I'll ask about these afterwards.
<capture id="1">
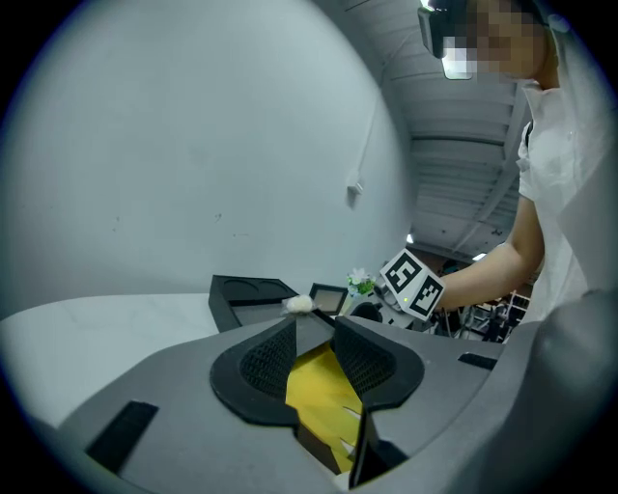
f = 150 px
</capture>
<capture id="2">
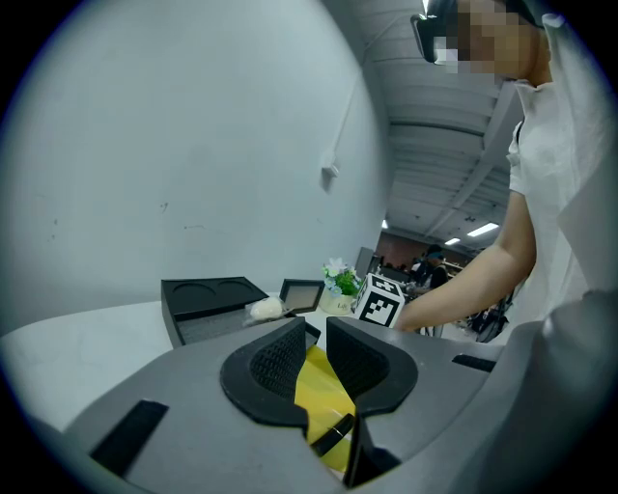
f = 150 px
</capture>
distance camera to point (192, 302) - 19.8 centimeters
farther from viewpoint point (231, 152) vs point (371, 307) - Point (231, 152)
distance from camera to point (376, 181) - 134.7 centimeters
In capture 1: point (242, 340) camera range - 6.5 centimeters
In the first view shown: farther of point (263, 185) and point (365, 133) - Point (365, 133)
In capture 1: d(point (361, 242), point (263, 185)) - 73.7 centimeters
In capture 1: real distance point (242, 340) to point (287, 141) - 51.9 centimeters
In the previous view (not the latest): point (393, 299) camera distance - 20.3 centimeters
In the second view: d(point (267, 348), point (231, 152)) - 41.0 centimeters
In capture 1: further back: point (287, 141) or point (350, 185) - Point (350, 185)
